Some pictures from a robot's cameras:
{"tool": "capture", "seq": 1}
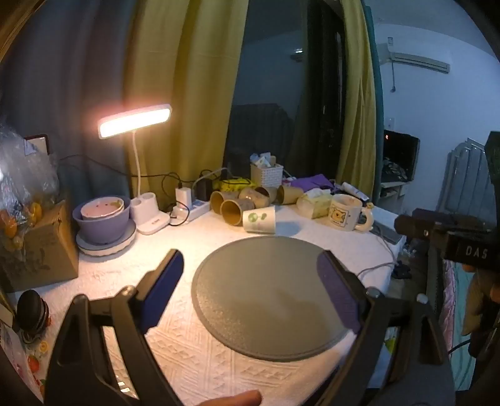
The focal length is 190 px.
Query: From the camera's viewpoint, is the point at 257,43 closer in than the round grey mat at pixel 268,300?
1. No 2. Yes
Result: 1
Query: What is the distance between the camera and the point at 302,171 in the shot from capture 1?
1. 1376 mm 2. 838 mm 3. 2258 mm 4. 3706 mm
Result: 1
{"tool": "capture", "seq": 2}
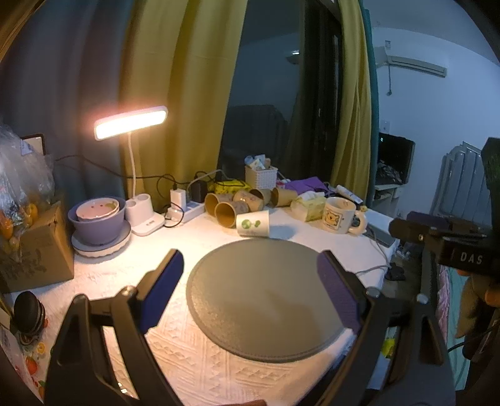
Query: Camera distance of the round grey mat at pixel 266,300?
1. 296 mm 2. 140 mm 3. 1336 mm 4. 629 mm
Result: 1
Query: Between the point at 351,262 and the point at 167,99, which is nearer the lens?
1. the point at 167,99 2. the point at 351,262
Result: 2
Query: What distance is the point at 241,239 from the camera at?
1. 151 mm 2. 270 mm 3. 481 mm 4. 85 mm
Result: 3
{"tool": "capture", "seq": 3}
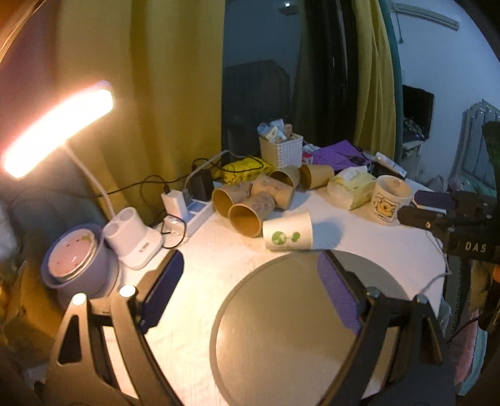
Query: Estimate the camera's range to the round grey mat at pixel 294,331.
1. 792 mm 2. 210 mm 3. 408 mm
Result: 2
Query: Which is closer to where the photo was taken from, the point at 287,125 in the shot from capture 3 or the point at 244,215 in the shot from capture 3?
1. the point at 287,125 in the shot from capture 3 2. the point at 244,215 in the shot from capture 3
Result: 2
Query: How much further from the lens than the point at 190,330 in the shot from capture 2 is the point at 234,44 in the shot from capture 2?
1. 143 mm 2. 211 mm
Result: 2
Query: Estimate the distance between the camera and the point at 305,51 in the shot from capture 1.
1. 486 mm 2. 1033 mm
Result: 2
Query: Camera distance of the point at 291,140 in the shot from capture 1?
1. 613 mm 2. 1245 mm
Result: 2
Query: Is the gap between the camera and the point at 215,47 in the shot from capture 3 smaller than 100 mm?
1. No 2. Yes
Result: 1
